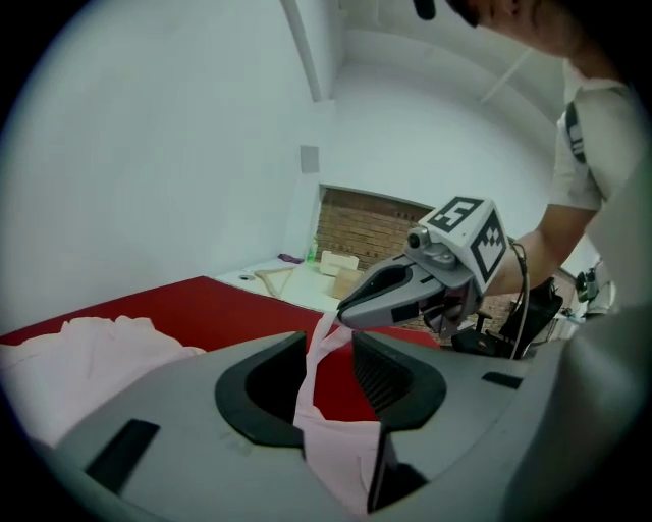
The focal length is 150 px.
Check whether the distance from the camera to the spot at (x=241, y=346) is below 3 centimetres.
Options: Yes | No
No
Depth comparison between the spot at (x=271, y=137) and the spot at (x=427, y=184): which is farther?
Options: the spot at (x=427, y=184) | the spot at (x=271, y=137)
the spot at (x=427, y=184)
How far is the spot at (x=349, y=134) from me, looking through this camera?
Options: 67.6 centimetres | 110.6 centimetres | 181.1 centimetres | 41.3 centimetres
110.6 centimetres
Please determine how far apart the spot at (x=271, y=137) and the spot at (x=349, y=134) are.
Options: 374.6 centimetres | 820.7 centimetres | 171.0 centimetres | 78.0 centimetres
78.0 centimetres
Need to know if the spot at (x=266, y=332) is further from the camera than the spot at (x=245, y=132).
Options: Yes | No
No
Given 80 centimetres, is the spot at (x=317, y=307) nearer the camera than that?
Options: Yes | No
Yes
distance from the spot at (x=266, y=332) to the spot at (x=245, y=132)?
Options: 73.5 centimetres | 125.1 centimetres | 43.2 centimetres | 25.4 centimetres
73.5 centimetres
